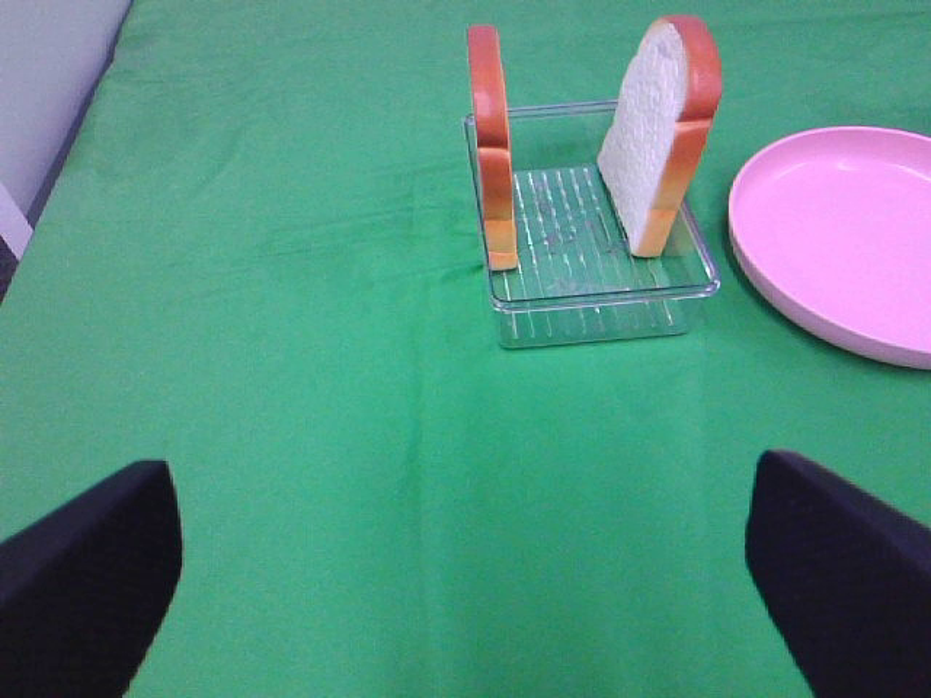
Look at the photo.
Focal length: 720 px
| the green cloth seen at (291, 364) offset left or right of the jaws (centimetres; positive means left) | +10.2 |
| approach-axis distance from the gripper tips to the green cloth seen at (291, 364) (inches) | 12.2 |
